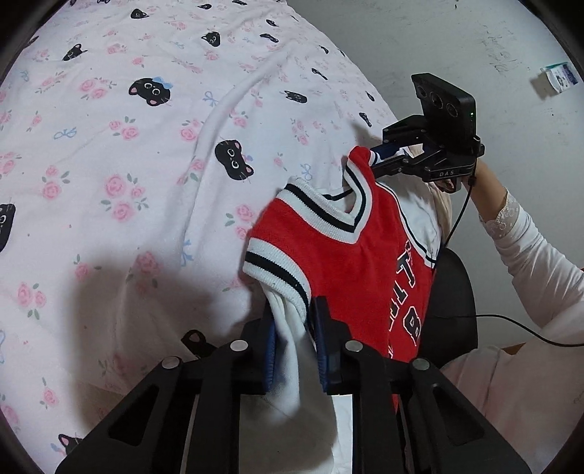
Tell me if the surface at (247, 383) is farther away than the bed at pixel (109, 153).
No.
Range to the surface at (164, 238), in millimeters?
101 mm.
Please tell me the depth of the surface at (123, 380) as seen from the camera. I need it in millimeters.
69 mm.
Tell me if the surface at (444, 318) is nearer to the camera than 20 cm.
No.
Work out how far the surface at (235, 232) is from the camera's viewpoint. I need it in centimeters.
12.5 cm.
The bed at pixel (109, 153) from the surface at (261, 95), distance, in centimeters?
15.0 cm.
